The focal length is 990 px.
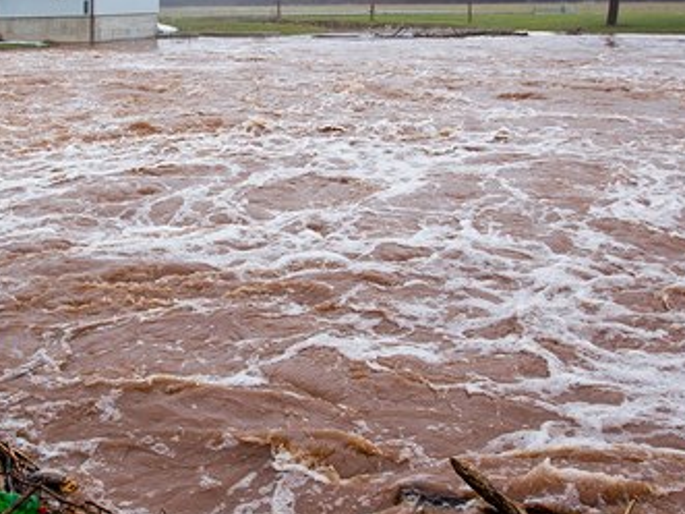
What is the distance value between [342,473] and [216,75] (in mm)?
18756

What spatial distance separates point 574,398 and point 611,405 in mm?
177

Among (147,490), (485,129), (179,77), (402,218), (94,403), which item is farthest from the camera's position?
(179,77)

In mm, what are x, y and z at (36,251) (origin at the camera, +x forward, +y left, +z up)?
(7427, 2336, 38)

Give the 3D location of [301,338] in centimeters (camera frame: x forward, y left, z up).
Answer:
(577, 24, -47)

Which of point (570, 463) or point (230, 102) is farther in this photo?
point (230, 102)

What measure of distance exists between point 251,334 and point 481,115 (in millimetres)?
10484

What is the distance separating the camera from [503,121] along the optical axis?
14.9 meters

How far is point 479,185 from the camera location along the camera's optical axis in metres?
10.2

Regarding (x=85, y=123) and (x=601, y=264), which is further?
(x=85, y=123)

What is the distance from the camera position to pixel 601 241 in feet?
26.6

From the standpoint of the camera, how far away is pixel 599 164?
455 inches

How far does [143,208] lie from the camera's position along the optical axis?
8.98m

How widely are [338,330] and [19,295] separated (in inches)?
84.1

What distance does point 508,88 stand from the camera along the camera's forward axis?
19.2 meters

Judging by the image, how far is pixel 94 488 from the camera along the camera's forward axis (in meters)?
3.99

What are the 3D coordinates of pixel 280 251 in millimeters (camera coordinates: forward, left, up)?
(7562, 476, 40)

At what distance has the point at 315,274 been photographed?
696cm

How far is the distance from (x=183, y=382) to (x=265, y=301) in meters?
1.39

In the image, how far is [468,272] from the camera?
714 cm

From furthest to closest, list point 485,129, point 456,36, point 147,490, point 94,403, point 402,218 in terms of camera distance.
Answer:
point 456,36 → point 485,129 → point 402,218 → point 94,403 → point 147,490

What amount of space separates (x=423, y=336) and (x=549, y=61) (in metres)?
21.1

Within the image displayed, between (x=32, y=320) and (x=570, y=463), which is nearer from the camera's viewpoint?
(x=570, y=463)
